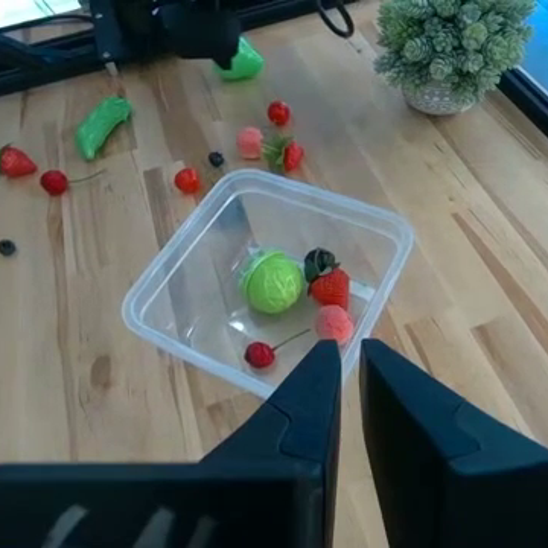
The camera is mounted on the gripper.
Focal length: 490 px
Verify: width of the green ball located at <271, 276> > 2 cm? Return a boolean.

true

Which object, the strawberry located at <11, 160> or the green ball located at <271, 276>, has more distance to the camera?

the strawberry

